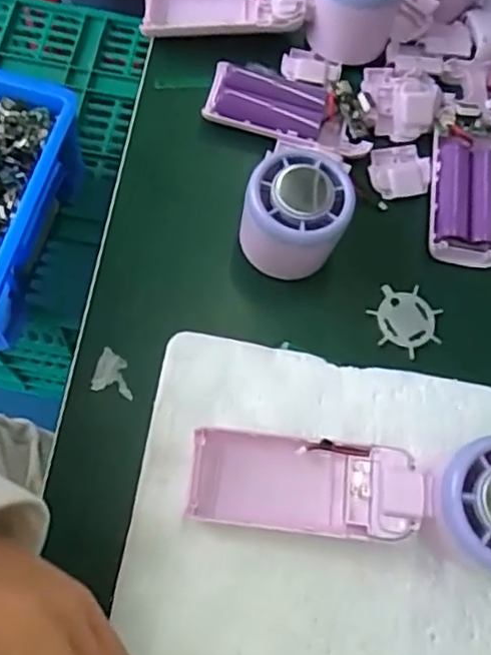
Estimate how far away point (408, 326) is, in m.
0.363
